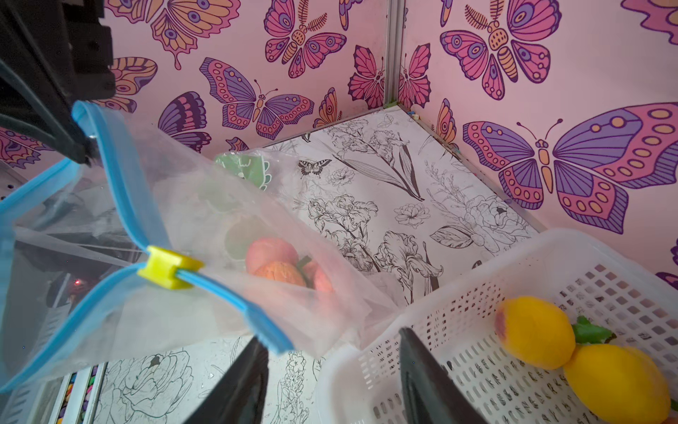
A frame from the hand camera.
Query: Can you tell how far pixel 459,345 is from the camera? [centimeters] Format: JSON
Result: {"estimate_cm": 30.9}
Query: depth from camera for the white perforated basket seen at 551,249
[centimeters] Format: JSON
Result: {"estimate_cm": 28.6}
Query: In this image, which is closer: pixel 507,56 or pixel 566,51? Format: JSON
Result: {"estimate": "pixel 566,51"}
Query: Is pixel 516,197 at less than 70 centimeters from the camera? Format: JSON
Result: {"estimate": true}
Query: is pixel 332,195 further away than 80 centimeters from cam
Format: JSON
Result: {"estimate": false}
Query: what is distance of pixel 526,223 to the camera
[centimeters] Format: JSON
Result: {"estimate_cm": 41.3}
